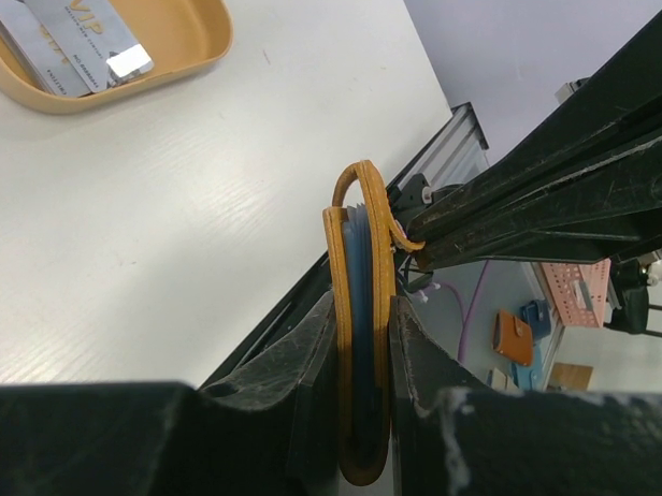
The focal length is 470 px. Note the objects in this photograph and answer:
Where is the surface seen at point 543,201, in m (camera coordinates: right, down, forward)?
(0.064, -0.014, 0.134)

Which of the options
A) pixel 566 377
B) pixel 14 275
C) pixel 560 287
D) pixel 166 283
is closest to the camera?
pixel 14 275

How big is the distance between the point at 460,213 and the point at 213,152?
0.360 metres

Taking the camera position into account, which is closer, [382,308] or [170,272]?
[382,308]

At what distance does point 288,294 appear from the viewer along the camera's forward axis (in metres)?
0.510

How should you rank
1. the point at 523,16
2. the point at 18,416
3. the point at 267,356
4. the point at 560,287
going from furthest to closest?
the point at 560,287, the point at 523,16, the point at 267,356, the point at 18,416

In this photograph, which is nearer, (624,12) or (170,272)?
(170,272)

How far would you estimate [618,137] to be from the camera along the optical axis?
0.407ft

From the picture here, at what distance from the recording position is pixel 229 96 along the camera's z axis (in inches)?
18.89

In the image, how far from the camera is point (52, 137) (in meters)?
0.376

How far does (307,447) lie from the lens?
0.071 meters

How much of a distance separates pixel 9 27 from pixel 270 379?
1.209 ft

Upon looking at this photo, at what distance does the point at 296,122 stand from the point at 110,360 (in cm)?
30.5

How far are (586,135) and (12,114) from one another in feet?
1.266

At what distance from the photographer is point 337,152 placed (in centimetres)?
57.6

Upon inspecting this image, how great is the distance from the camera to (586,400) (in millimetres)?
31

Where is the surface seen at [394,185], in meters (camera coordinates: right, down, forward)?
(0.090, -0.087, 0.643)

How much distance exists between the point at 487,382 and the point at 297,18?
625 millimetres

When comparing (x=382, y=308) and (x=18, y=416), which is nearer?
(x=18, y=416)

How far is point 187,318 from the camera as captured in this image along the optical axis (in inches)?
17.09

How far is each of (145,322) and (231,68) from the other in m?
0.262

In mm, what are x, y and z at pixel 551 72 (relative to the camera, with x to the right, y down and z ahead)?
(339, -270, 679)

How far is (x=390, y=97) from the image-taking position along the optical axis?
65.5 centimetres
